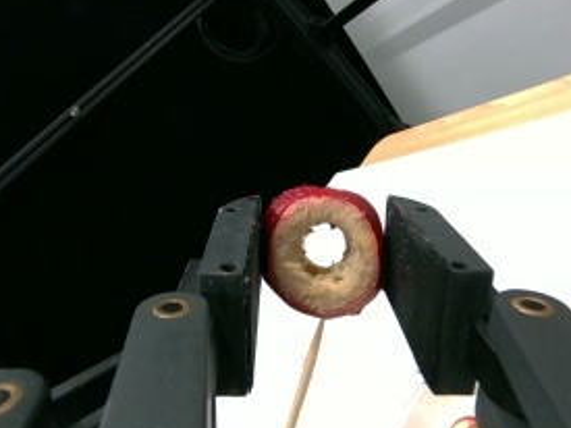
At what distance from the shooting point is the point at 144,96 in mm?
1278

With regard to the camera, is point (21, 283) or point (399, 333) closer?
point (399, 333)

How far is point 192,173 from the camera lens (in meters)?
1.35

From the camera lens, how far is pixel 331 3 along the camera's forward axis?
64.77 inches

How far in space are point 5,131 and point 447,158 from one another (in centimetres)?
106.7

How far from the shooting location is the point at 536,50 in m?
1.48

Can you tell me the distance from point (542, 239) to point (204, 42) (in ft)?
4.25

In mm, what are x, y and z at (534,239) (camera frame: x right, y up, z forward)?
(162, -17, 294)

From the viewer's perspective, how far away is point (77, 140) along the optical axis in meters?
1.18

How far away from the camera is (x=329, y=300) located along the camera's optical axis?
0.315ft

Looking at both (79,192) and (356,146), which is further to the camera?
(356,146)

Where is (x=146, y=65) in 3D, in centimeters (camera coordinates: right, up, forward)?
(-39.9, 42.6, 128.1)

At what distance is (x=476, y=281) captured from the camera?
7.2 cm

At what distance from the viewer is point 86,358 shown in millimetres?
1165

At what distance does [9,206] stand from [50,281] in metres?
0.21

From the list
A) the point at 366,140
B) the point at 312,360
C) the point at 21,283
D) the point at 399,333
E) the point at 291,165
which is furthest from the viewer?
the point at 366,140

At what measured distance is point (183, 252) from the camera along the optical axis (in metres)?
1.32

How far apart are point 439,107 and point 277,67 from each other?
67.7 centimetres

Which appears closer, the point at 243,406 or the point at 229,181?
the point at 243,406

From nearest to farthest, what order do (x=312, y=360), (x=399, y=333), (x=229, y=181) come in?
1. (x=399, y=333)
2. (x=312, y=360)
3. (x=229, y=181)

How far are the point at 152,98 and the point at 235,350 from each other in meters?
1.32

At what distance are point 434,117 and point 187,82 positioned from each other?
3.272 ft

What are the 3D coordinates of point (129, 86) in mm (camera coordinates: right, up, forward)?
(-437, 359, 1257)
